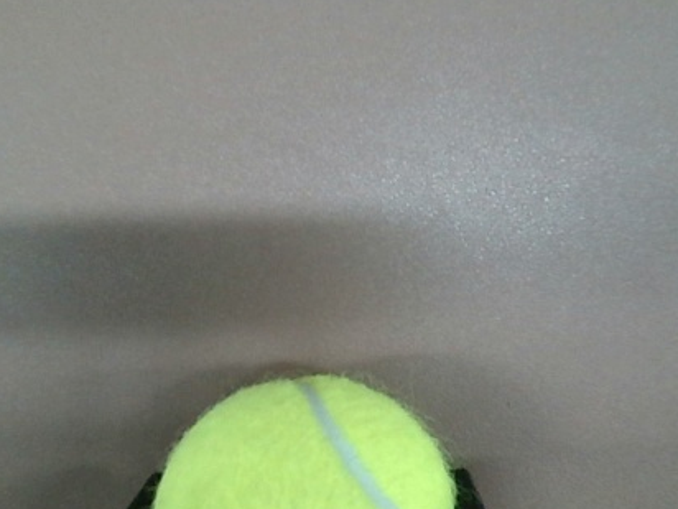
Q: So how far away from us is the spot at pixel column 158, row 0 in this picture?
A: Roughly 16.4 cm
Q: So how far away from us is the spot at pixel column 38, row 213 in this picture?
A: Roughly 16.6 cm
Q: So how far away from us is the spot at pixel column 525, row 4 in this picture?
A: Roughly 16.5 cm
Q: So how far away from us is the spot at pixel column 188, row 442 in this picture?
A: Roughly 13.4 cm
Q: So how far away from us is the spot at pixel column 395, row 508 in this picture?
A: Roughly 12.2 cm
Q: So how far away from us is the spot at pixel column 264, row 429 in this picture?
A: Roughly 13.0 cm
